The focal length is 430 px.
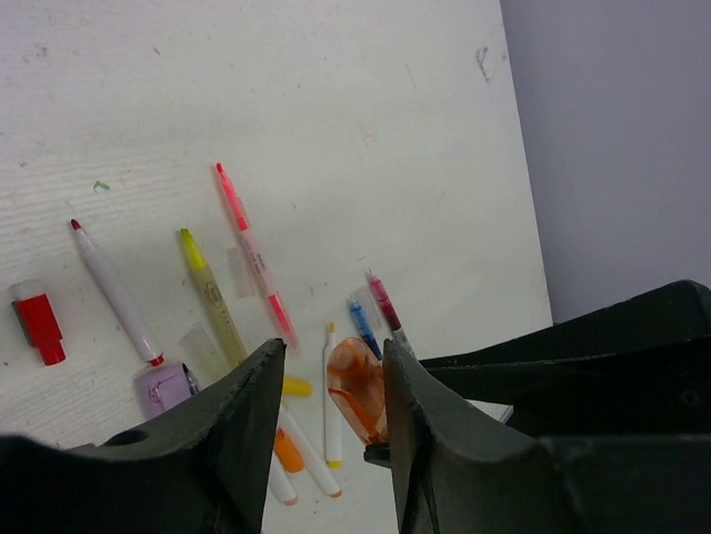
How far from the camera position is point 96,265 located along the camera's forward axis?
0.224m

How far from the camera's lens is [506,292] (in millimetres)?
580

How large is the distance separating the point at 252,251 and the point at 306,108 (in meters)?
0.125

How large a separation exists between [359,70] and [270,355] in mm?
330

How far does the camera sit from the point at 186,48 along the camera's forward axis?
26.5 centimetres

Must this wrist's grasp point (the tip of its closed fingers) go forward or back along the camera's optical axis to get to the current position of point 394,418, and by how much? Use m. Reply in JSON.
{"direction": "back", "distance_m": 0.043}

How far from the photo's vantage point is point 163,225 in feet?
0.829

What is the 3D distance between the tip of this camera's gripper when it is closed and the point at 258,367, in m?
0.043

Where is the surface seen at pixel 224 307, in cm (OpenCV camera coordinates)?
(-8.7, 2.3, 27.3)

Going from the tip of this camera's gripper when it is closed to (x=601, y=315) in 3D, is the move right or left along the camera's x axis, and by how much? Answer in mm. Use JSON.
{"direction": "right", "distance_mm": 95}

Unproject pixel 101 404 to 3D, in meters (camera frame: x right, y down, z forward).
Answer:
(-0.137, 0.070, 0.226)

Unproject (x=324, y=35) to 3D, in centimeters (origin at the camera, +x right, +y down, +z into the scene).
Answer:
(-3.1, -19.3, 35.3)

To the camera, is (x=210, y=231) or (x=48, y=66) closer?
(x=48, y=66)

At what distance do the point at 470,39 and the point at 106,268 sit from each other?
0.500 m

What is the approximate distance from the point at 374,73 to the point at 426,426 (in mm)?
382

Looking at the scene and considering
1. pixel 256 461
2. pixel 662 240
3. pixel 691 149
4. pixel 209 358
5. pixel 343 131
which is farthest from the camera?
pixel 662 240

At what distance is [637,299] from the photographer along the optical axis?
0.151 meters

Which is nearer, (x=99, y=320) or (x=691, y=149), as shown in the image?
(x=99, y=320)

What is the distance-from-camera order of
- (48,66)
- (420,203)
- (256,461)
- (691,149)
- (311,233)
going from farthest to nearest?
(691,149) > (420,203) > (311,233) > (48,66) > (256,461)

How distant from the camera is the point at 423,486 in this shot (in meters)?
0.072

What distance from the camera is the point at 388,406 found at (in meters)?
0.121

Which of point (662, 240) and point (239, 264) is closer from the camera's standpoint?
point (239, 264)

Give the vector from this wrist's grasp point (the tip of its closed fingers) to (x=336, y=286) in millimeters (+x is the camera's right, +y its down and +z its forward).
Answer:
(-13, -11, 204)

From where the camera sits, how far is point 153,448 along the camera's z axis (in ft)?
0.203

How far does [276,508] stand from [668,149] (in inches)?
25.28

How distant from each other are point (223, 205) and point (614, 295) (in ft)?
2.106

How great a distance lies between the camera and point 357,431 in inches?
6.37
